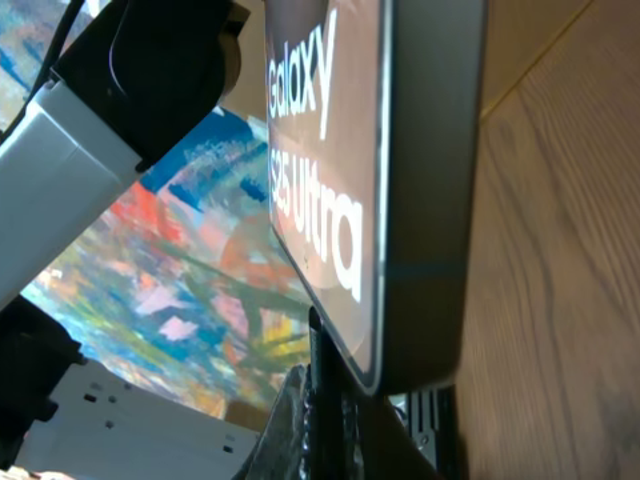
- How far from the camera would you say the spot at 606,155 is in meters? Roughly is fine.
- approx. 0.42 m
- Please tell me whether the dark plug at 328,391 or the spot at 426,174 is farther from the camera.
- the dark plug at 328,391
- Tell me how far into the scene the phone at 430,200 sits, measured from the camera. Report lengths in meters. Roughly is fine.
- approx. 0.04 m
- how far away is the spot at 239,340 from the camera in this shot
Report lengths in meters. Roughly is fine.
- approx. 1.31 m
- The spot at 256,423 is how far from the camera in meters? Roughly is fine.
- approx. 1.57 m
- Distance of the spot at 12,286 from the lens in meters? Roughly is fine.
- approx. 0.24 m
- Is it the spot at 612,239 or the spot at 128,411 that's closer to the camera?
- the spot at 128,411
